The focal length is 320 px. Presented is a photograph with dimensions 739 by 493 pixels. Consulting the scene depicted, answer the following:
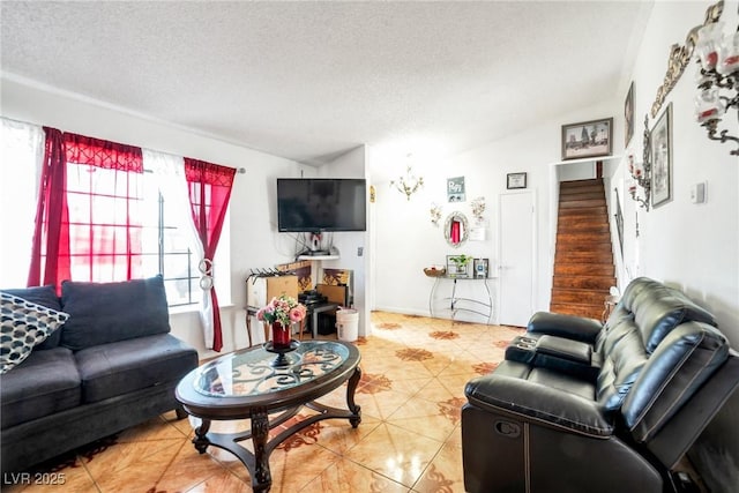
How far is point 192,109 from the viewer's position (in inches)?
119

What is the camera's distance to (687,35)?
1784 mm

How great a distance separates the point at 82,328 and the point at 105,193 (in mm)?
1203

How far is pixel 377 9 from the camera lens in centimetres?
212

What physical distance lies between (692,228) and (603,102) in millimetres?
3247

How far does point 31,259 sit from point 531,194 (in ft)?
18.1

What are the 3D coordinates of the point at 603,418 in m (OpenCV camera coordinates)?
(0.91, 0.67, 1.26)

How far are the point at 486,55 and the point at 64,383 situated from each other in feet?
12.6

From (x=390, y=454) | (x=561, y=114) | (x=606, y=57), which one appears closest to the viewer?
(x=390, y=454)

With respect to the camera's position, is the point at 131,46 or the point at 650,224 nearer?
the point at 131,46

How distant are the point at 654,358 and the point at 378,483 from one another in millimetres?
1445

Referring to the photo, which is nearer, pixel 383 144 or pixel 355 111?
pixel 355 111

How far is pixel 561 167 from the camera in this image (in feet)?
21.3

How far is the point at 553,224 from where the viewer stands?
15.4 ft

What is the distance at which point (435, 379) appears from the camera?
3.11 metres

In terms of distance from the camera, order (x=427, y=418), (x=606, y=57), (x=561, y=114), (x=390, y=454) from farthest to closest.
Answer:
1. (x=561, y=114)
2. (x=606, y=57)
3. (x=427, y=418)
4. (x=390, y=454)

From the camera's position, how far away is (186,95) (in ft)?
9.15

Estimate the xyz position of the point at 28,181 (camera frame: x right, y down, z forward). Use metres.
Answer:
(-2.66, -0.50, 2.53)

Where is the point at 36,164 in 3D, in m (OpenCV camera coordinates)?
(-2.59, -0.64, 2.52)

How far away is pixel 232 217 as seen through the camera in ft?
12.8

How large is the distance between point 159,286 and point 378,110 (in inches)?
108

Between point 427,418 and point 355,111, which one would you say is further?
point 355,111

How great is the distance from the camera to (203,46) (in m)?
2.24
